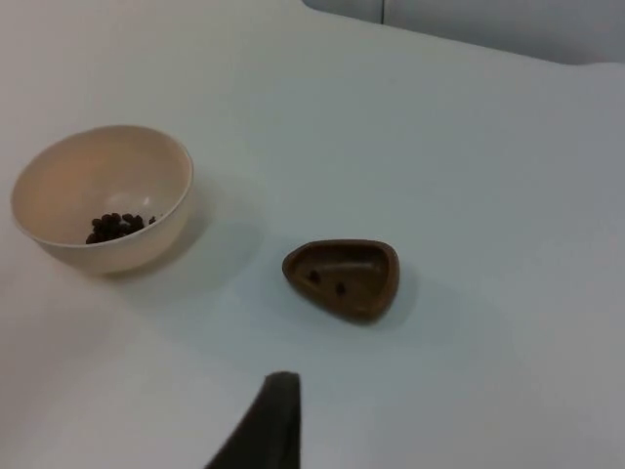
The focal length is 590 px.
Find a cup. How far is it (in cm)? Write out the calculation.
Position in the image: (343, 276)
Edges: (287, 280), (398, 280)
Apparent size = 398 - 287 = 111 px
Physical size ≈ 8.8 cm
Distance from the camera = focal length · physical size / apparent size = 590 · 8.8 / 111 = 46.8 cm
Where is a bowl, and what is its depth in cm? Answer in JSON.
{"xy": [104, 181], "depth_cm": 54.9}
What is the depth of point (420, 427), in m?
0.404
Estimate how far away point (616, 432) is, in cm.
39.6
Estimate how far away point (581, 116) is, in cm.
62.2
